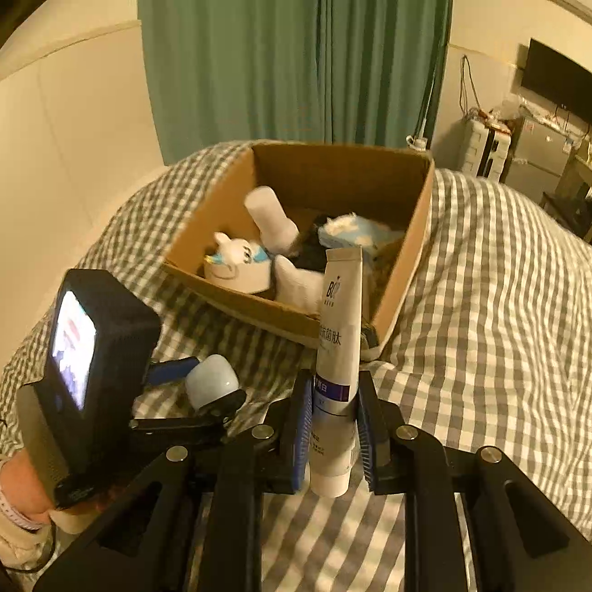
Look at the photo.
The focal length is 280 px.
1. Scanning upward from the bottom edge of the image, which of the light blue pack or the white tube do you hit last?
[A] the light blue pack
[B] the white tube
[A] the light blue pack
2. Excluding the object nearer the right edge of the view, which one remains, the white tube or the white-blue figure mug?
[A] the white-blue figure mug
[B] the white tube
[A] the white-blue figure mug
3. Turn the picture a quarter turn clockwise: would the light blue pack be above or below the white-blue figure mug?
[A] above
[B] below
[B] below
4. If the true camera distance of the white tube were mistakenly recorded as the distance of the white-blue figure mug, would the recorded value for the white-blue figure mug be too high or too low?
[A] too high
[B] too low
[B] too low
